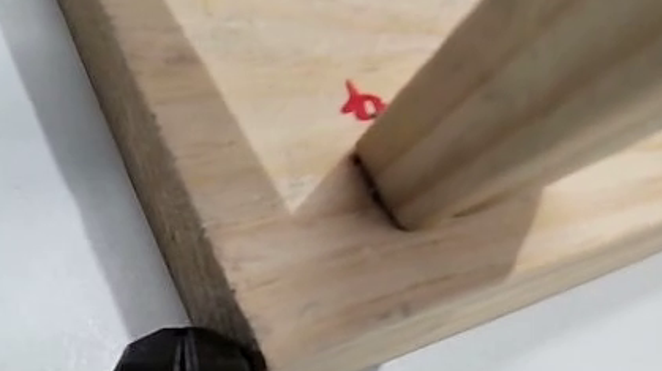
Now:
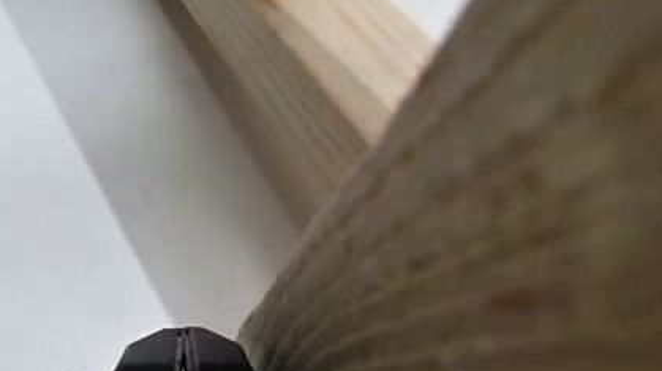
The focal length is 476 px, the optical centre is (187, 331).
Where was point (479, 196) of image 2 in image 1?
moved
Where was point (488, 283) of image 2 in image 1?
moved
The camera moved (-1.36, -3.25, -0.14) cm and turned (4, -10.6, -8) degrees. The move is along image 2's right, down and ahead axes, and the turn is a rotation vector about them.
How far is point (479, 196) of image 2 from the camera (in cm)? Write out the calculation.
In image 1: it moved, so can't triangulate
Depth ≈ 4.6 cm
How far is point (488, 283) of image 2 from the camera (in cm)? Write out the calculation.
In image 1: it moved, so can't triangulate
Depth ≈ 4.7 cm
